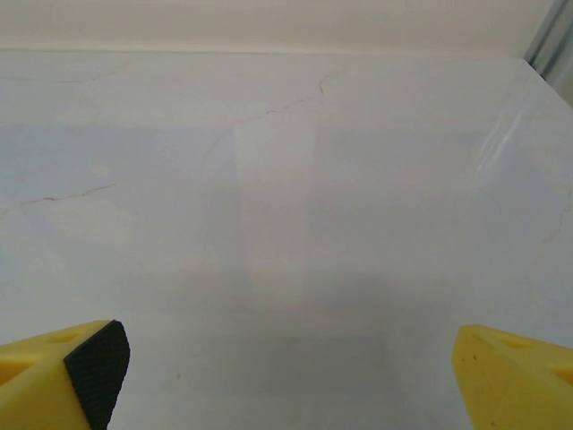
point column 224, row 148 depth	29.2 cm
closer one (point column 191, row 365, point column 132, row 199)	point column 191, row 365
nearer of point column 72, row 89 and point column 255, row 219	point column 255, row 219
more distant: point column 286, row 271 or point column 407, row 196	point column 407, row 196
